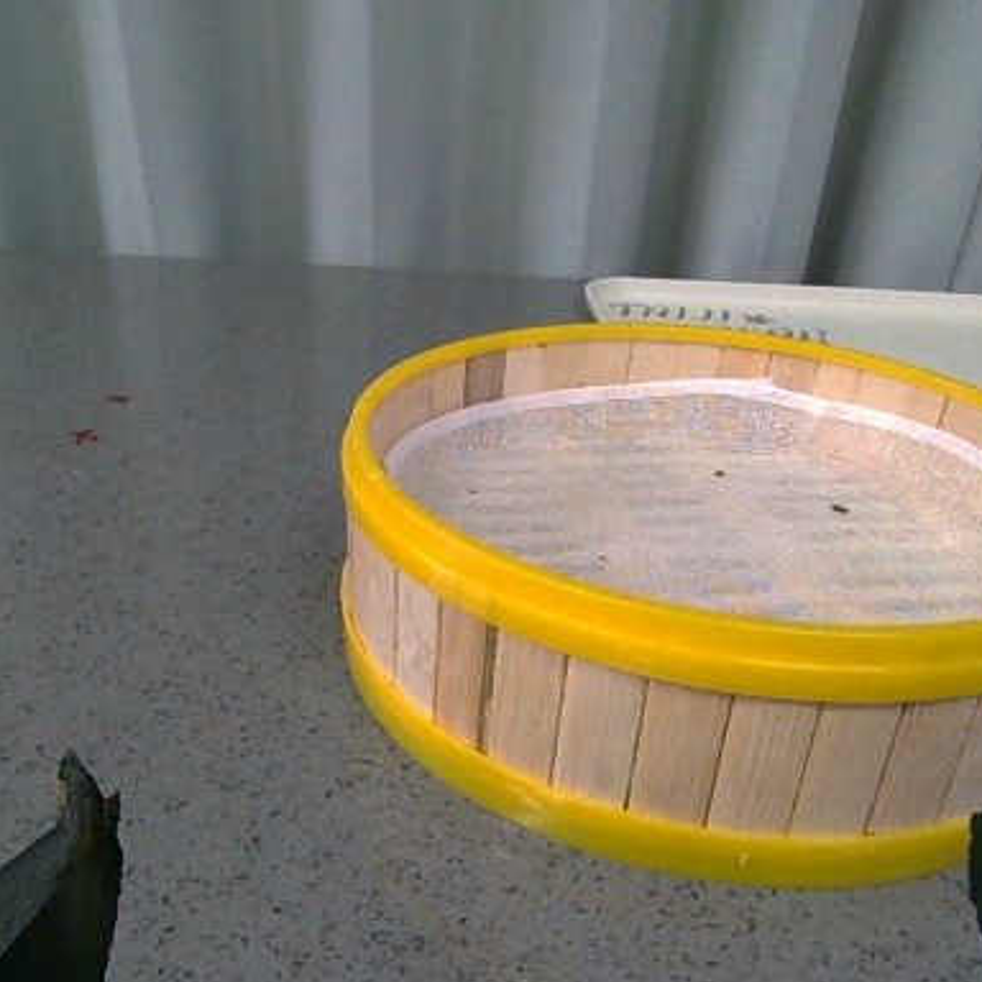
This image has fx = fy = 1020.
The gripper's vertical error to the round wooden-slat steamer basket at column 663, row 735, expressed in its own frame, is 5.8 cm down.
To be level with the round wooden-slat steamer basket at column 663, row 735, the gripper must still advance 9.8 cm.
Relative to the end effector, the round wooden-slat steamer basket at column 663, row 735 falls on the right.
